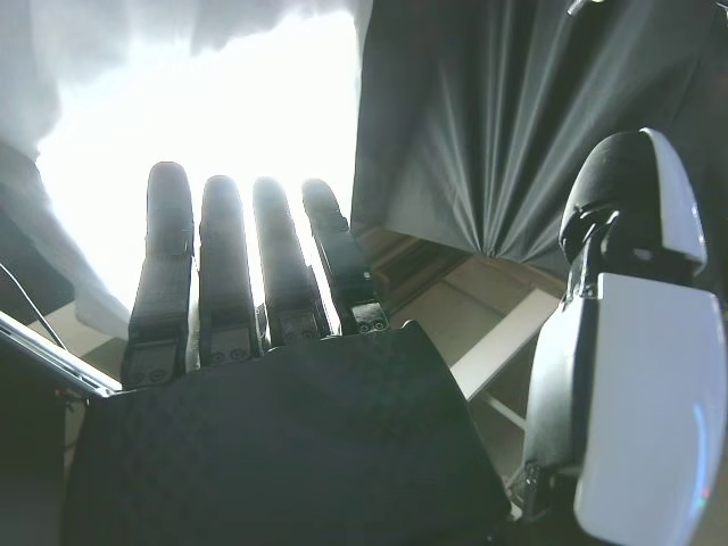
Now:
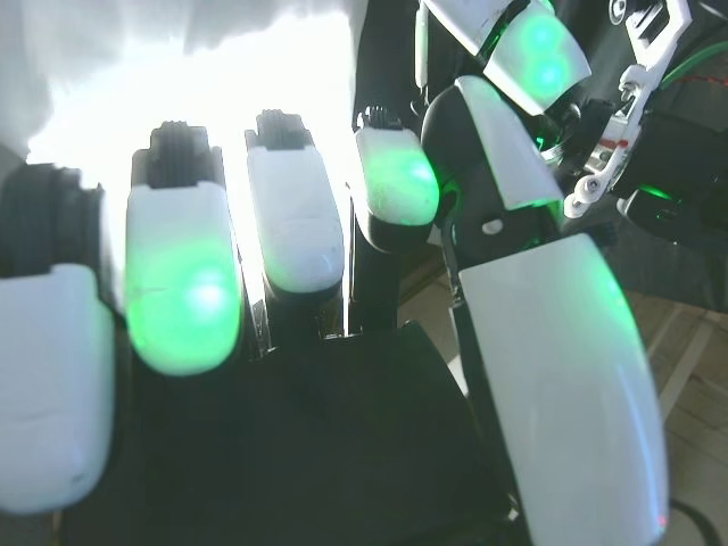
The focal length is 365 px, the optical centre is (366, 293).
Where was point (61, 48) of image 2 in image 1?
[69, 50]
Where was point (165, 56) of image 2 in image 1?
[171, 57]
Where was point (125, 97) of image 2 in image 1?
[132, 98]
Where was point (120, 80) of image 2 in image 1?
[126, 81]
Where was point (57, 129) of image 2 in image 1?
[65, 130]
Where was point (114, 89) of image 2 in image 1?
[121, 90]
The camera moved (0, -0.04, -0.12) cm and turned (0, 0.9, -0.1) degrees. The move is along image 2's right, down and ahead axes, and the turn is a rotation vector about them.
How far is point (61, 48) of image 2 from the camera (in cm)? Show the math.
Same point in image 1: (69, 50)
Lens distortion: too large to triangulate
Depth ≈ 31.3 cm
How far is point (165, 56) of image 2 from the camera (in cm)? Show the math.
Same point in image 1: (171, 57)
Lens distortion: too large to triangulate
Depth ≈ 38.2 cm
